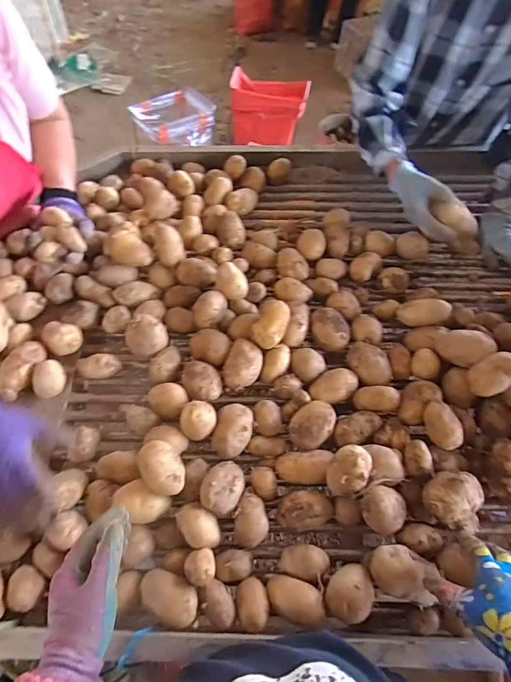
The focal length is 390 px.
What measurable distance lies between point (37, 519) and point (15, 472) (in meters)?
0.066

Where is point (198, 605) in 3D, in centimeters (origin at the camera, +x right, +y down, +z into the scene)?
(-7.2, 33.7, 49.6)

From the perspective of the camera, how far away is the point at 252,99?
1622 mm

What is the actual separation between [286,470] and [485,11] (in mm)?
887

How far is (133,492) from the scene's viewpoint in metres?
0.542

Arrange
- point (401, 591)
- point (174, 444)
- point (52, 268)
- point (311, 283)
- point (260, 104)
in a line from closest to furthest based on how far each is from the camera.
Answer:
1. point (401, 591)
2. point (174, 444)
3. point (52, 268)
4. point (311, 283)
5. point (260, 104)

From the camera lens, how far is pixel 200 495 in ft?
1.795

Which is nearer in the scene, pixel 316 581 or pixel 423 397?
pixel 316 581

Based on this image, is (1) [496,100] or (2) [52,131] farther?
(1) [496,100]

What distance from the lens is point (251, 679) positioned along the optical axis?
0.315 meters

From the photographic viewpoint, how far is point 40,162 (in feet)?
2.477

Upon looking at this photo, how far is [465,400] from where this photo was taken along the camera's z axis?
2.056ft

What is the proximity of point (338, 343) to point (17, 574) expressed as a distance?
58.6 cm

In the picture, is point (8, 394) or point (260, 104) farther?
point (260, 104)

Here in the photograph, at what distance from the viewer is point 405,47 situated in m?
0.782

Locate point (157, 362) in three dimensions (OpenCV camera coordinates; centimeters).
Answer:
(-16.8, 3.7, 66.6)

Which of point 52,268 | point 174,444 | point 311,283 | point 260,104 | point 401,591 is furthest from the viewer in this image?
point 260,104

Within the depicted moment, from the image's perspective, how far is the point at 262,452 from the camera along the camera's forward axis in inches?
23.94

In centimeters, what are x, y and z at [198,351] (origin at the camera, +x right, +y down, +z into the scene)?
(-10.0, 1.8, 68.6)

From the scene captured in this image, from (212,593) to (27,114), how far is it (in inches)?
32.38

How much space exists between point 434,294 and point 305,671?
2.098 ft

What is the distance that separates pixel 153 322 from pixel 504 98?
89.4cm

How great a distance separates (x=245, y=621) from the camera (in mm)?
483
